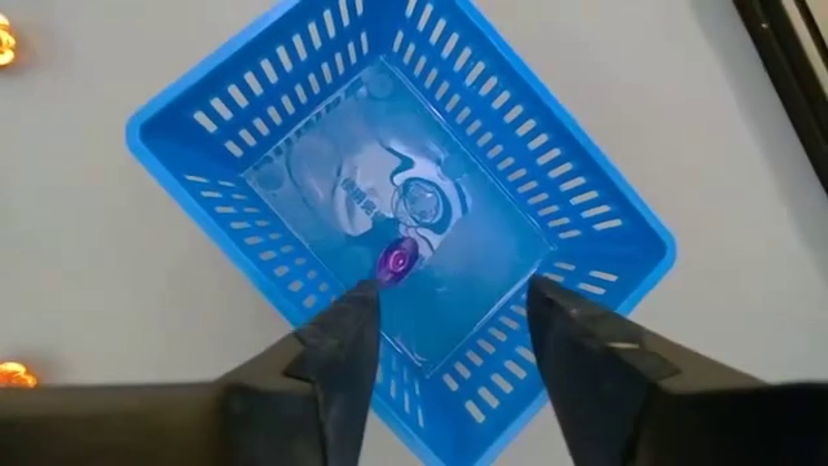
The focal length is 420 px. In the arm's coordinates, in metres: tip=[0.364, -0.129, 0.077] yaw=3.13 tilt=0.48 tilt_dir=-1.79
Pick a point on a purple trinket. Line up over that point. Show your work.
Purple trinket: at (397, 260)
Spot straight below the gripper: (415, 292)
Offset right in the image ≈ -0.008 m
Offset up in the image ≈ 0.014 m
Image right, in the arm's axes = (cos(yaw), sin(yaw)) = (cos(3.13), sin(3.13)) = (-1.000, 0.012)
Image up, in the arm's axes = (-sin(yaw), cos(yaw)) = (-0.012, -1.000)
Move = offset right · image right + offset up · image up = -0.008 · (-1.000, 0.012) + 0.014 · (-0.012, -1.000) = (0.008, -0.014) m
New position = tip + move = (0.364, -0.129) + (0.008, -0.014) = (0.372, -0.143) m
Length of the move = √(0.008² + (-0.014)²) = 0.016 m
Lined up before the move (within 0.02 m)? 0.016 < 0.02, so yes
